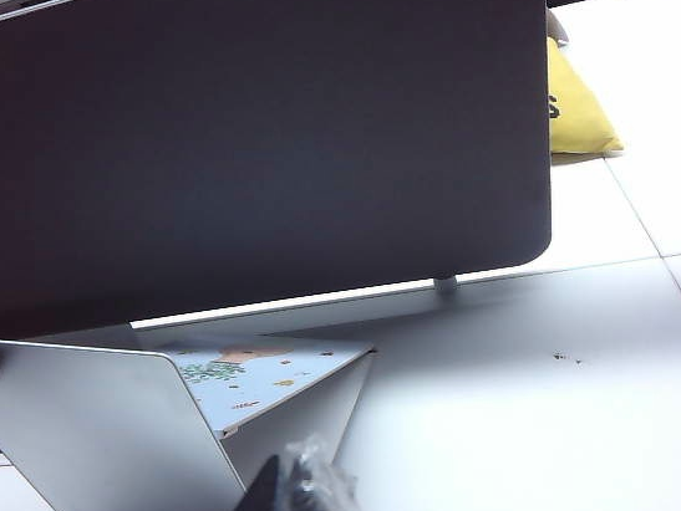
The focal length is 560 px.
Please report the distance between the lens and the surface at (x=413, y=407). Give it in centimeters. Estimated at 48.8 centimeters.
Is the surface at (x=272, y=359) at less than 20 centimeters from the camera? nope
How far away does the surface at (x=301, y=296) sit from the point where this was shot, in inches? The depth is 22.8 inches.
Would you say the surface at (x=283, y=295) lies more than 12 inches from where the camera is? yep
